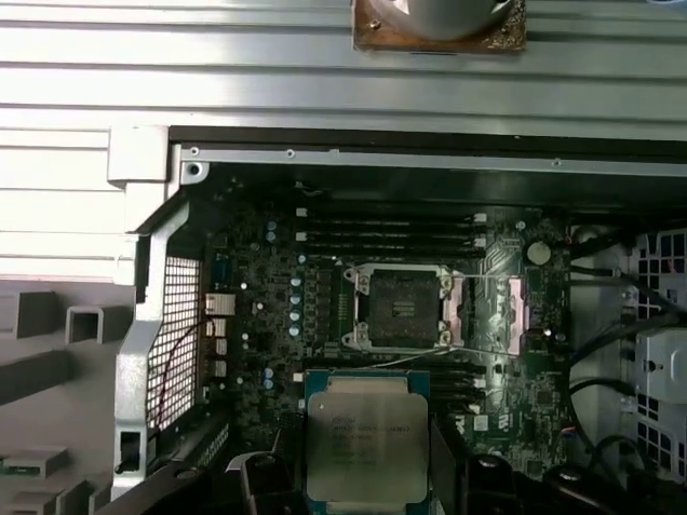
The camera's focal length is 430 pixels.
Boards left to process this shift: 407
- How far away from the viewer does the point at (321, 450) sit?
- Looks like 14.9 centimetres.
- What is the direct line distance between the point at (55, 21) and the point at (434, 158)?
- About 40.6 centimetres.
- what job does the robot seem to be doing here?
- Installing a CPU in a motherboard
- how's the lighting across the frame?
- It's uneven, with bright metal at the upper left and a much darker area inside the case.
- At what distance from the camera does the point at (232, 457) appear?
- Roughly 35.5 centimetres.
- What is the depth value of the cpu at (367, 449)?
- 14.9 centimetres or so.
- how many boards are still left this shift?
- There are 407 boards left to process this shift.
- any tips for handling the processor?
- Hold it by its edges and keep off the contacts on the underside.
